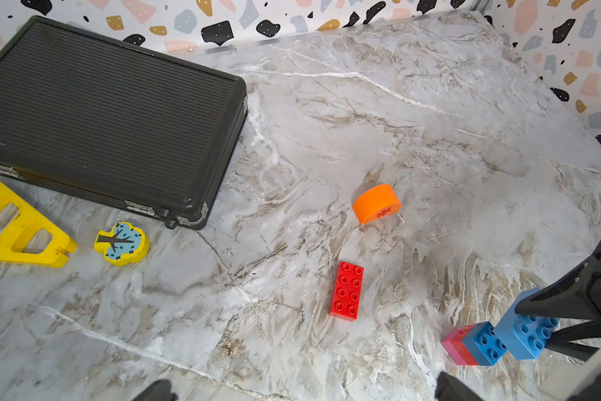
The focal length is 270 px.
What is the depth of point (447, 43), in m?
0.592
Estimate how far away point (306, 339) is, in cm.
32.2
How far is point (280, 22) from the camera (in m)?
0.532
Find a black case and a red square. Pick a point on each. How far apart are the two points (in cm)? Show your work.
Black case: pixel (97, 118), depth: about 32.2 cm
Red square: pixel (345, 304), depth: about 32.5 cm
Gap across the image: about 36.6 cm
Depth gap = 32.5 - 32.2 = 0.3 cm
Total distance = sqrt(gap across the image^2 + depth gap^2) = sqrt(36.6^2 + 0.3^2) = 36.6 cm
